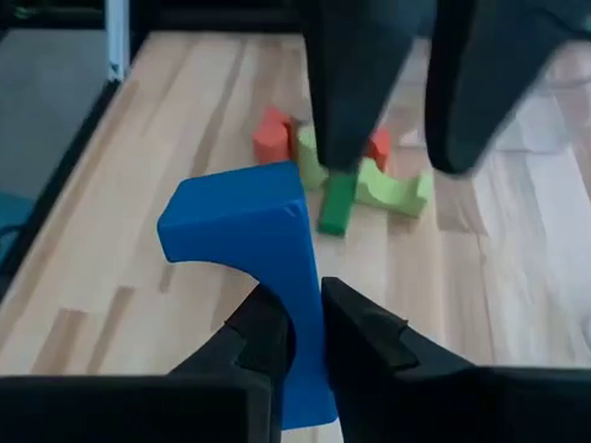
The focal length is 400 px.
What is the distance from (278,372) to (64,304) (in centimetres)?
31.2

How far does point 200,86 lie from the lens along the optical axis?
1.558 feet

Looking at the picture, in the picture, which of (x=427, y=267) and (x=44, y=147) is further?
(x=44, y=147)

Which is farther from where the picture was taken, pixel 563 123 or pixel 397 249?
pixel 563 123

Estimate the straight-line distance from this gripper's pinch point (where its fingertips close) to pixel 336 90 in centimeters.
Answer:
6.1

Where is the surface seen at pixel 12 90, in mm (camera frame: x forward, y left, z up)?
(1689, 1276, 593)

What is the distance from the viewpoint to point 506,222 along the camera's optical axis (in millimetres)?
360

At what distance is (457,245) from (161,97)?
1.188ft

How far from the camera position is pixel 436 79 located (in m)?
0.08

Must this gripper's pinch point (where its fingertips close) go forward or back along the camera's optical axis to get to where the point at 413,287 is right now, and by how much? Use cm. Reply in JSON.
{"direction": "forward", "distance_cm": 21.7}

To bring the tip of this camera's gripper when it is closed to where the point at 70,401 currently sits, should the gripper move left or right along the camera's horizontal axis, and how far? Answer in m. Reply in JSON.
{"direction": "left", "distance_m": 0.022}

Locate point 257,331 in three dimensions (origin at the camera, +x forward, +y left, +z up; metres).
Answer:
(0.071, 0.007, -0.020)

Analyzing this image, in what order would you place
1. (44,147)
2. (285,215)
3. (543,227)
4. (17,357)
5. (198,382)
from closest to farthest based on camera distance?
(198,382), (285,215), (17,357), (543,227), (44,147)

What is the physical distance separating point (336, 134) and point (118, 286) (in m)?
0.28

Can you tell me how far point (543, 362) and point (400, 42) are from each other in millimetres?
268

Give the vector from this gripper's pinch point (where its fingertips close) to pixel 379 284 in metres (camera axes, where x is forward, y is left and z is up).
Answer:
(0.218, -0.065, -0.032)

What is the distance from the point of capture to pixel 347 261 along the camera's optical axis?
34.0 cm

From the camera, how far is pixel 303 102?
0.45 m

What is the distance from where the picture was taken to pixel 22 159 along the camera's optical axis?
4.758 feet

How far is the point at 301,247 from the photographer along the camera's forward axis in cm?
7.7

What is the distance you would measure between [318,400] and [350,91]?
89 millimetres

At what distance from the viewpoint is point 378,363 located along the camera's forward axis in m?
0.07

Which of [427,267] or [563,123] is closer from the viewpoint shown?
[427,267]

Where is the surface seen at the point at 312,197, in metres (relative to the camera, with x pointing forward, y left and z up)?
(0.378, -0.015, 0.023)

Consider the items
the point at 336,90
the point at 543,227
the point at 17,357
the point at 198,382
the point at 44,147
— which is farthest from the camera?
the point at 44,147

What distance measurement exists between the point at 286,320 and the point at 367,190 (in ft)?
0.93

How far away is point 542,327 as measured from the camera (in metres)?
0.31
